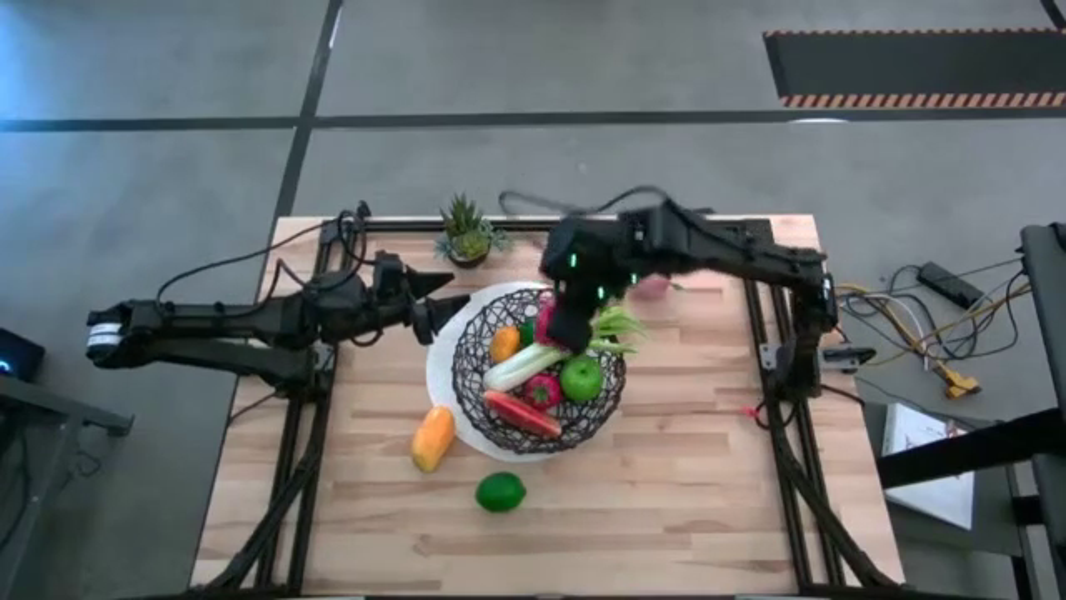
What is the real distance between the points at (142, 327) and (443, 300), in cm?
39.9
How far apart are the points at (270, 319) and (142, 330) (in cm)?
15.7
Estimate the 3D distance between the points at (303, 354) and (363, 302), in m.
0.23
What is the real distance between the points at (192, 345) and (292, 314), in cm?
20.1
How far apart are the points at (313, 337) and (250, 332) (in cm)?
9.1
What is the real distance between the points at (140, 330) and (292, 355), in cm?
24.3
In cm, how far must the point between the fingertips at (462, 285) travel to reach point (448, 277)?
3.9
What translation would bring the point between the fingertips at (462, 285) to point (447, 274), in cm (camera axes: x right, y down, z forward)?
-2.7, -2.0, 2.1
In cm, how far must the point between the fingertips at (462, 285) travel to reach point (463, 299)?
4.4
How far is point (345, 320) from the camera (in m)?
0.73
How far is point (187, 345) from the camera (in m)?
0.81
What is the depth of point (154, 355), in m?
0.77
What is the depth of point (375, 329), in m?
0.79
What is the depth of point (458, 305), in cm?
80.9
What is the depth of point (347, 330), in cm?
77.0
